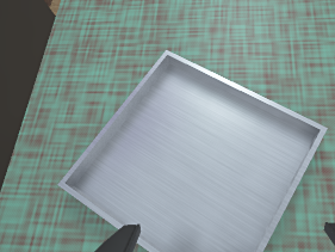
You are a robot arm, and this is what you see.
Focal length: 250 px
Query: distance camera the tray at (197,172)
Report lengths in cm. Roughly is fine.
Result: I'd estimate 19 cm.
Query: I need the actual distance from the spot at pixel (83,243) to the spot at pixel (251,232), not the on-screen one. Report lengths in cm. Roughly is fine.
Result: Straight line: 13 cm.
Query: What's the distance to the spot at pixel (105,68) from the camera position, in cm? Roughly is fine.
Result: Roughly 26 cm.
